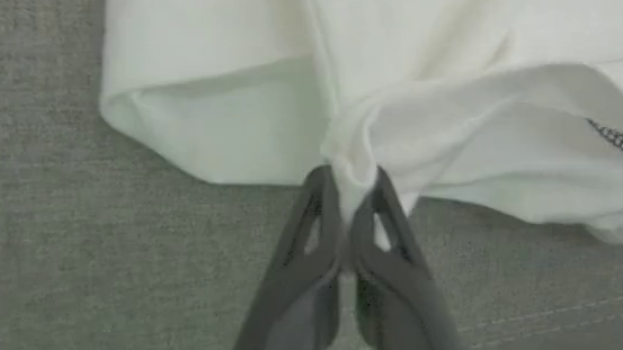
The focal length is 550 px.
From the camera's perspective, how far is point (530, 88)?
0.144 meters

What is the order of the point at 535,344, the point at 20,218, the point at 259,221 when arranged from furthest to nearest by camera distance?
the point at 535,344 > the point at 259,221 > the point at 20,218

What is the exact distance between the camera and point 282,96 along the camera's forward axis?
0.497 ft

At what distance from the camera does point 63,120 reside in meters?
0.136

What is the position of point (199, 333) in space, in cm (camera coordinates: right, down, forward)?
(-2.9, 4.1, 14.6)

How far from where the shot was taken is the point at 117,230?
141 mm

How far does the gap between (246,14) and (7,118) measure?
0.064m

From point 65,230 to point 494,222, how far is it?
0.129m

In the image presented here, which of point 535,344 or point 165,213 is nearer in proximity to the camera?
point 165,213

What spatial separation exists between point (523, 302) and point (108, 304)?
0.434 feet

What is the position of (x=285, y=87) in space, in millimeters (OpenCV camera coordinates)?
(-7, -24, 152)

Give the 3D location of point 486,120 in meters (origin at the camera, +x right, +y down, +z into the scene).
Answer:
(0.046, -0.014, 0.144)

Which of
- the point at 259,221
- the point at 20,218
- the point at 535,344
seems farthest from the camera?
the point at 535,344

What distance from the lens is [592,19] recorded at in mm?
172

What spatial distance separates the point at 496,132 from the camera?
15.5 centimetres

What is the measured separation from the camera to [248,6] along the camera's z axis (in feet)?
0.489

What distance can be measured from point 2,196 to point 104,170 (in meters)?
0.023

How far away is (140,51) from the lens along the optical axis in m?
0.136

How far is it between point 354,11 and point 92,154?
76 mm

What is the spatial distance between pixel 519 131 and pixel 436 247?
0.145 ft

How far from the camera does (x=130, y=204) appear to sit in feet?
0.466

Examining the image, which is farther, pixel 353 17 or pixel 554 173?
pixel 554 173
